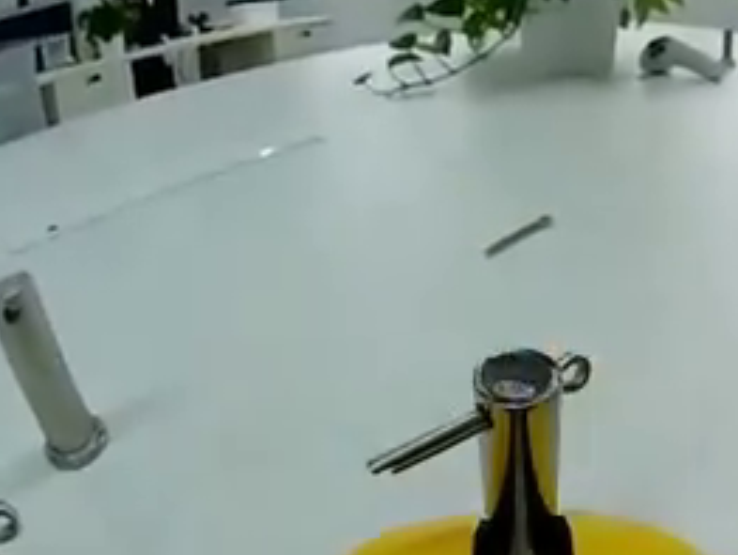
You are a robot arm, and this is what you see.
In this image, the depth of the spot at pixel [235, 153] is roughly 51.8 cm.
The bare pin at [40, 367] sits 17.1 cm from the camera.
The spot at pixel [333, 401] sits deeper in the scene than the spot at pixel [733, 539], by 8.1 cm.
The camera sees the spot at pixel [57, 221] at a depth of 42.6 cm.
